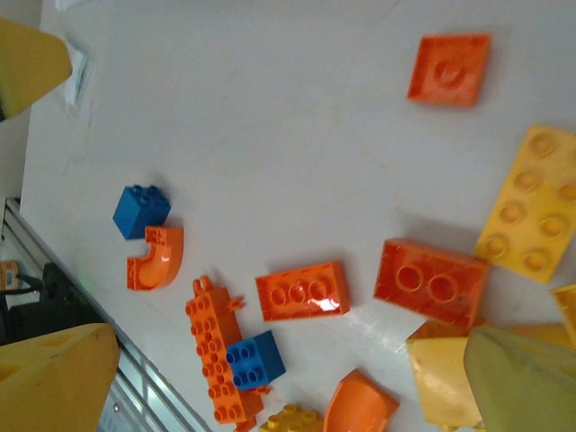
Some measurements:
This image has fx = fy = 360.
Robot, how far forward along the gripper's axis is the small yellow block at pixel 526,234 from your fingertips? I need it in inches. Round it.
approx. 3 in
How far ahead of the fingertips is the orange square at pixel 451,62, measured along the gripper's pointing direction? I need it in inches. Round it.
approx. 5 in
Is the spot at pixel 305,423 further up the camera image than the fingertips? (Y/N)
N
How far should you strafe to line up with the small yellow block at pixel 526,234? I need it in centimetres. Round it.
right 10 cm
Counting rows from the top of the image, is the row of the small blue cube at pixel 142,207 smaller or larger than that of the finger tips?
smaller
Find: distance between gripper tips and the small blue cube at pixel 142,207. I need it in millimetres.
approx. 248 mm
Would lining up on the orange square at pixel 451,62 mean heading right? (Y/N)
Y
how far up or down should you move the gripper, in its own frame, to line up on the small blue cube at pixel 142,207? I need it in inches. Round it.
down 2 in
